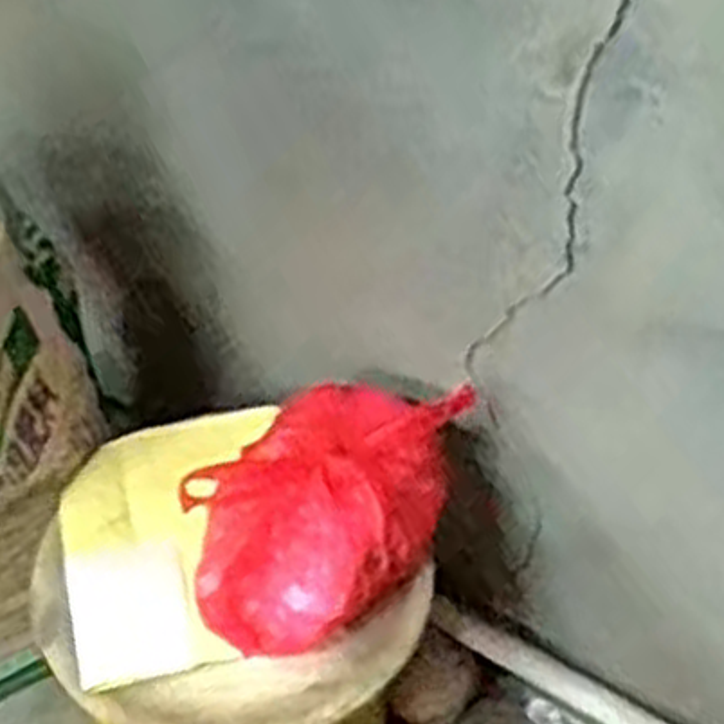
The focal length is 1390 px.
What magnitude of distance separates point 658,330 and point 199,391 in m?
0.477

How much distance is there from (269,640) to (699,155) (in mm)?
452

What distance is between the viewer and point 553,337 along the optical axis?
1.042 meters

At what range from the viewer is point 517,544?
4.028 ft

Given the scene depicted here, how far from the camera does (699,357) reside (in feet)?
3.279

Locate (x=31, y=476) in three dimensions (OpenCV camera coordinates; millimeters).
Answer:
(-268, 92, 1118)

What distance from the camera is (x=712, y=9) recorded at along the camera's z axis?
0.812m

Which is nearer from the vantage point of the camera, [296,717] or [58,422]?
[296,717]

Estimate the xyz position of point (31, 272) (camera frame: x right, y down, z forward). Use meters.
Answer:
(-0.250, -0.067, 1.057)

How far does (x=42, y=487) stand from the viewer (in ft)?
3.730

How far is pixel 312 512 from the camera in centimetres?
102.2

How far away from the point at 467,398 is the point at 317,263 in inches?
7.40

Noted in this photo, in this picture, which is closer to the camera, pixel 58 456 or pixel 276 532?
pixel 276 532

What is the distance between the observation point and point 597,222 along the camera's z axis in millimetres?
953

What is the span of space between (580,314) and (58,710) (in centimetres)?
70.7

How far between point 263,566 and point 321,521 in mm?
56

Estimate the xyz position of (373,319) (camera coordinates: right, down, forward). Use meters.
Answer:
(0.009, -0.034, 1.167)

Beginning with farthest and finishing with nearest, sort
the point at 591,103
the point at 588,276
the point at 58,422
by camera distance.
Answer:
the point at 58,422
the point at 588,276
the point at 591,103

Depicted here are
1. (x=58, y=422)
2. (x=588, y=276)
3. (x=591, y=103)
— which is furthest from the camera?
(x=58, y=422)

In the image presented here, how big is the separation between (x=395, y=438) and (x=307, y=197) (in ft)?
0.685

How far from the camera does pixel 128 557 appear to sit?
1.055m

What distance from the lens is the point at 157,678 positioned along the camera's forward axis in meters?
1.016
